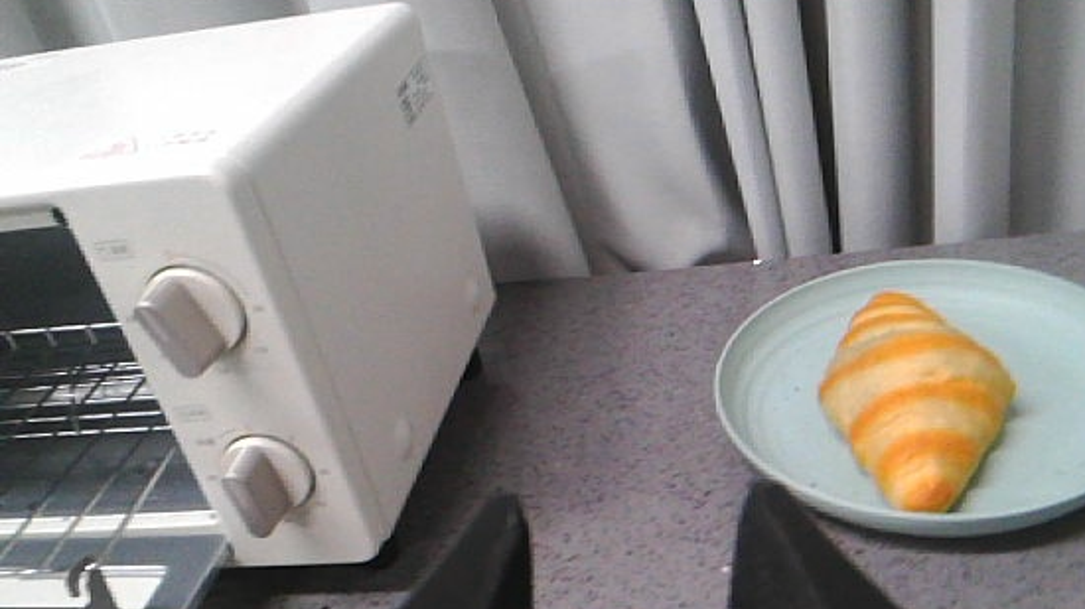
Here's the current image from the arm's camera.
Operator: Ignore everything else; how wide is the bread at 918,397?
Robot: 7.9 centimeters
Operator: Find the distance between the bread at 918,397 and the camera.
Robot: 41.4 centimeters
